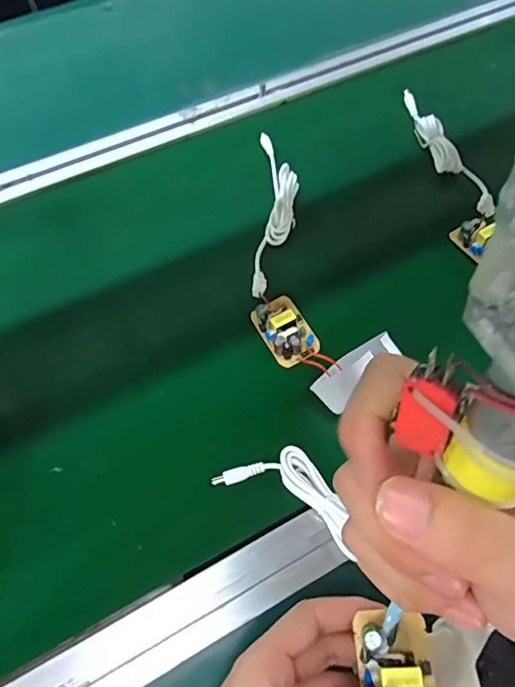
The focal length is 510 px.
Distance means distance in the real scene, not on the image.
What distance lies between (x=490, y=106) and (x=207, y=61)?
0.600m

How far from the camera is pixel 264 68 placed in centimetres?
106.9

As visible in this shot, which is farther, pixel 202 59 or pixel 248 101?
pixel 202 59

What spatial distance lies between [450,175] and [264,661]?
1.562ft

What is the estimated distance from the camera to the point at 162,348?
1.784 feet

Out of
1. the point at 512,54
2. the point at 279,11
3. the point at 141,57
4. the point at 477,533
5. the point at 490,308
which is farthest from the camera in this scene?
the point at 279,11

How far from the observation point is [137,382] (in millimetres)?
531

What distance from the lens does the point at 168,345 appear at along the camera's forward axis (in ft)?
1.787

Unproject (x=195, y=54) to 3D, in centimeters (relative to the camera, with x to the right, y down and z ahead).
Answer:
(-12.4, -57.1, 100.7)

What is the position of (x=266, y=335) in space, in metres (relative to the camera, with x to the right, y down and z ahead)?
(0.008, -0.007, 0.420)

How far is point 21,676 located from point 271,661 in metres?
0.165

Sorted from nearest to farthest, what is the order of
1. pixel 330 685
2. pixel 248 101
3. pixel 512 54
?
pixel 330 685
pixel 248 101
pixel 512 54

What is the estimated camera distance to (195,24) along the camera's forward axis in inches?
38.31

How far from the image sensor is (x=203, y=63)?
102.2cm

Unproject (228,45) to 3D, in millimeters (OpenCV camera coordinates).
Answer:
(-57, -600, 1023)

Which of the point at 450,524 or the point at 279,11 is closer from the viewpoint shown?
the point at 450,524

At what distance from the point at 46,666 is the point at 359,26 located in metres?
1.230

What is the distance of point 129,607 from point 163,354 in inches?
10.50

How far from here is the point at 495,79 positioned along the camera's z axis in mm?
659

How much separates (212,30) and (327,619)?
104.9 centimetres

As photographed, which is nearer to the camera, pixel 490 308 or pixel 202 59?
pixel 490 308

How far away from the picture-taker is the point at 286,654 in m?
0.259

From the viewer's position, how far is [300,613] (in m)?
0.274
